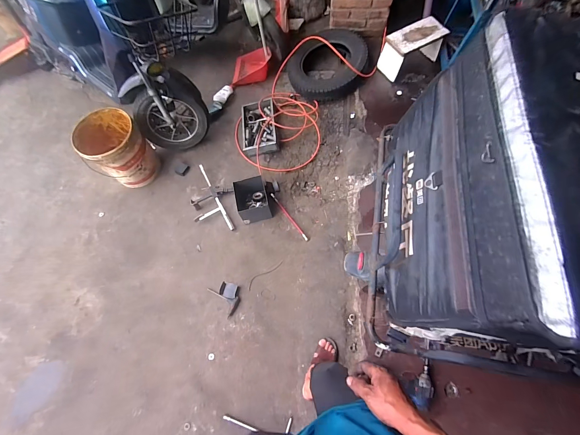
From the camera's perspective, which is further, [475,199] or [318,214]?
[318,214]

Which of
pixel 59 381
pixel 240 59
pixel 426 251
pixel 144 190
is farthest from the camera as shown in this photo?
pixel 240 59

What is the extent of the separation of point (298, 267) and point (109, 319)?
0.978 meters

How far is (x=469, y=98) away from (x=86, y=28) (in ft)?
6.416

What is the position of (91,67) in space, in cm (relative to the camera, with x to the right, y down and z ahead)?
(-114.2, -86.3, 164.8)

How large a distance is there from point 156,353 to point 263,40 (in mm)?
1832

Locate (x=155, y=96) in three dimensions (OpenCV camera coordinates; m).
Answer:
(-0.679, -0.610, 1.446)

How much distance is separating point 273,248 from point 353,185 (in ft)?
1.712

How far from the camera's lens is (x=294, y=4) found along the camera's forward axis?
1.913 m

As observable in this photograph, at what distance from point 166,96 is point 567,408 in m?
2.097

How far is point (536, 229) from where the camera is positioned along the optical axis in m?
0.289

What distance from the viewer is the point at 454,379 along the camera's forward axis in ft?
3.585

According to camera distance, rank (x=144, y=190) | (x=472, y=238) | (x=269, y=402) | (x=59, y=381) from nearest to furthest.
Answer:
(x=472, y=238), (x=269, y=402), (x=59, y=381), (x=144, y=190)

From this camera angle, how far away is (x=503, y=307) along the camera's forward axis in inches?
12.45

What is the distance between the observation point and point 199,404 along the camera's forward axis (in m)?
1.225

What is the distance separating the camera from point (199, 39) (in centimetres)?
182.0

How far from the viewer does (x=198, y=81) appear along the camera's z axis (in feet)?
6.395

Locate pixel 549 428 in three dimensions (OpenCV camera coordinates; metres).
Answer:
(0.916, 0.742, 1.008)

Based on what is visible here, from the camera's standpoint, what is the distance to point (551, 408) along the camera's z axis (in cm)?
102.1

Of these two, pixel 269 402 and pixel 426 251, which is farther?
pixel 269 402

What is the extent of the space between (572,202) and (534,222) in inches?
1.85

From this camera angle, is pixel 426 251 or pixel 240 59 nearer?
pixel 426 251

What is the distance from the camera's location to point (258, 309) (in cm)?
135.2
